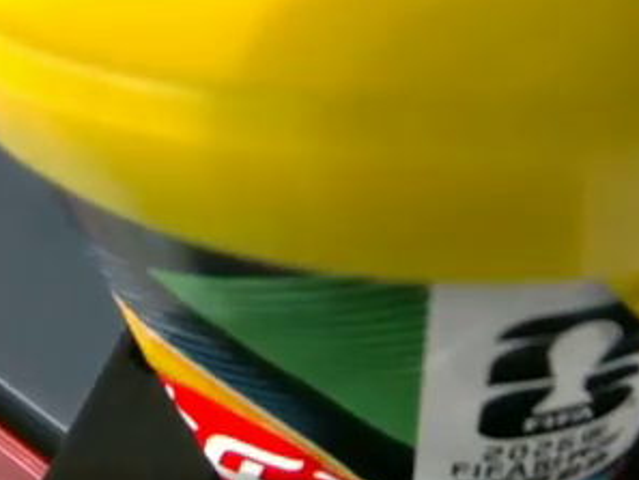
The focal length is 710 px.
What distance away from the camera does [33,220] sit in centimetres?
27.6

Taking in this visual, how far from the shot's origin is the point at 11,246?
0.27 m

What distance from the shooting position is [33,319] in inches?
9.94

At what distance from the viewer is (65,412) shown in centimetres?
23.3

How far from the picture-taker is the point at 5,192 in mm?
283
